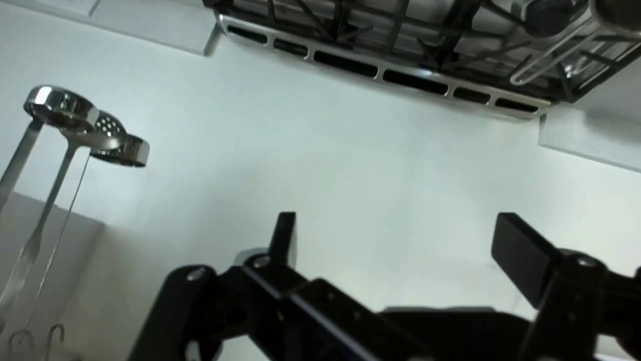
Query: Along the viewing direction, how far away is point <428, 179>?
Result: 76.9 cm
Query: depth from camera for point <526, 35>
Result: 62.6 cm
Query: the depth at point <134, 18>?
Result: 80.8 cm
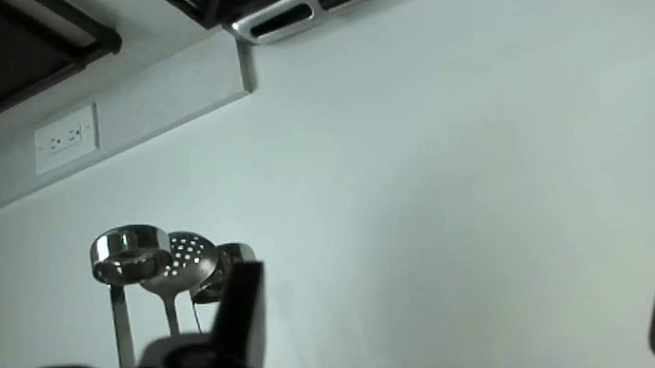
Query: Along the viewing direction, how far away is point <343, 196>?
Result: 90.6 cm
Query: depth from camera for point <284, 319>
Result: 90.2 cm
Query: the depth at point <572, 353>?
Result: 74.3 cm
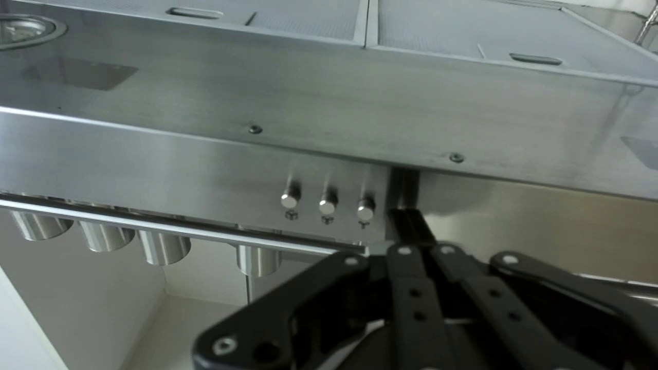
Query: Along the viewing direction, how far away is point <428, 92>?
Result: 22.1 cm
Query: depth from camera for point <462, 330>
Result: 9.2 cm
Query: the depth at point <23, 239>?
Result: 53.2 cm
